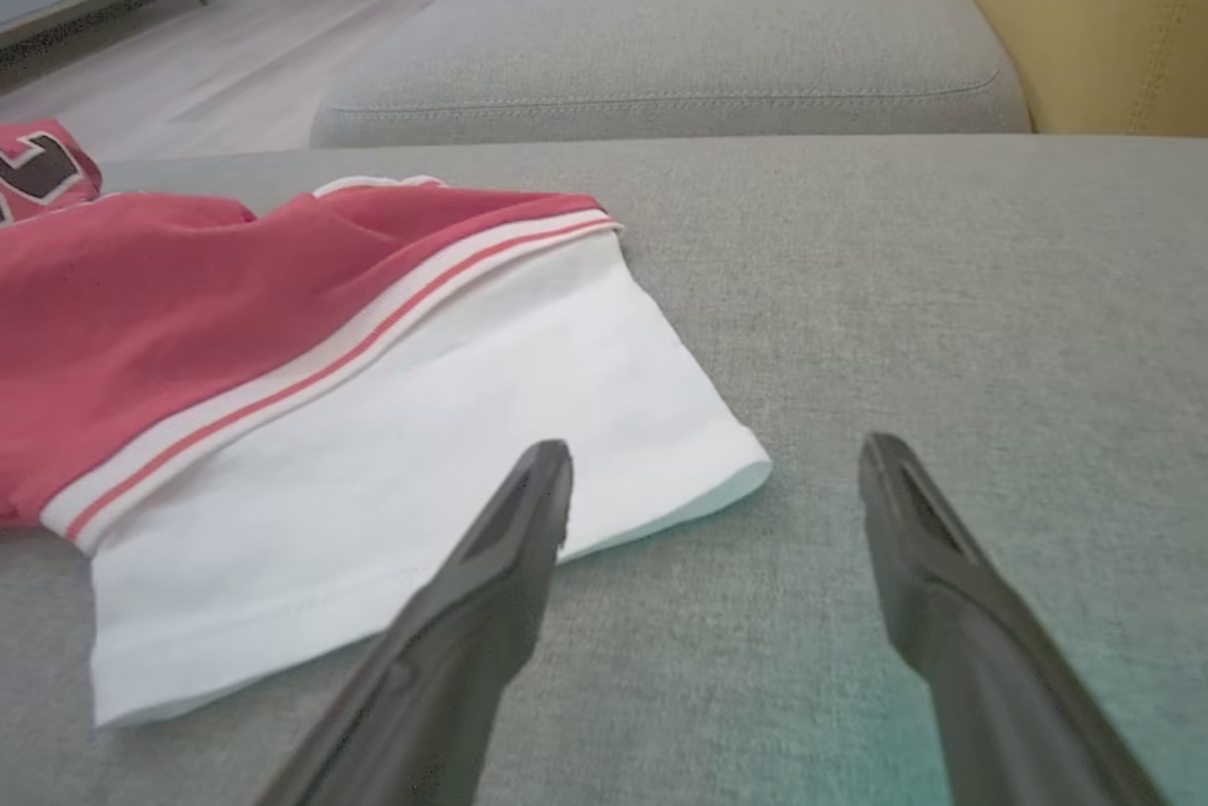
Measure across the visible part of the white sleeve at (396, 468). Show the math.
Physical size: about 13.7 cm
Endpoints: (91, 585), (691, 357)
Apparent size = sqrt((691 - 91)^2 + (585 - 357)^2) = 642 px
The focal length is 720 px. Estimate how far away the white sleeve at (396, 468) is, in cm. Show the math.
Distance = focal length * physical size / apparent size = 720 * 13.7 / 642 = 15.4 cm
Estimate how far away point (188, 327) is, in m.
0.18
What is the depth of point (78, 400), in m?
0.17
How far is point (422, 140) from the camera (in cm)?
52.4
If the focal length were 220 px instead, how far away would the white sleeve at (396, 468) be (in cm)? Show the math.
Distance = focal length * physical size / apparent size = 220 * 13.7 / 642 = 4.7 cm
